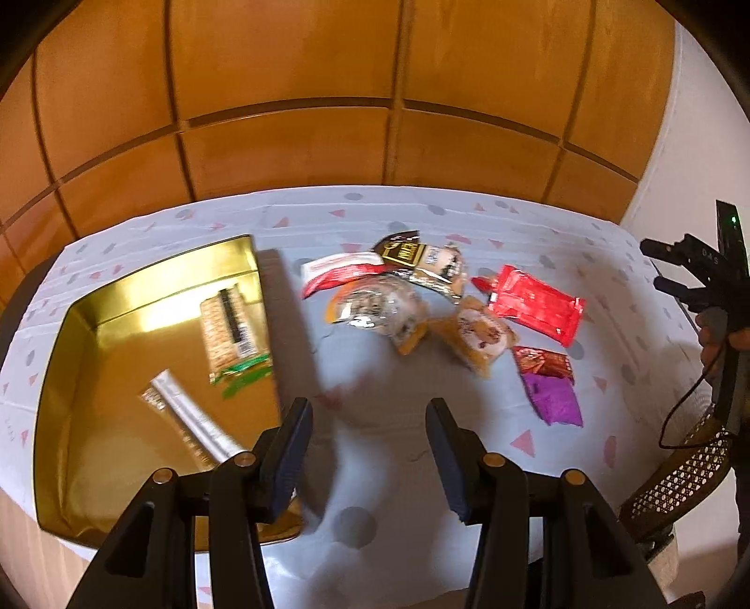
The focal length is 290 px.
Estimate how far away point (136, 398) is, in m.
0.200
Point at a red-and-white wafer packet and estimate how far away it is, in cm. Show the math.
Pixel: (337, 269)
Edges: (302, 281), (380, 256)
Span in pixels = sqrt((380 - 302)^2 + (281 - 256)^2) = 82 px
Physical span: about 8.5 cm
Depth = focal length * physical span / span in pixels = 290 * 8.5 / 82 = 30.1 cm
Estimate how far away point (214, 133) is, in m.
0.358
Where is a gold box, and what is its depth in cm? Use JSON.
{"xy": [123, 352], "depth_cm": 22.8}
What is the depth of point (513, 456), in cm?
19.3
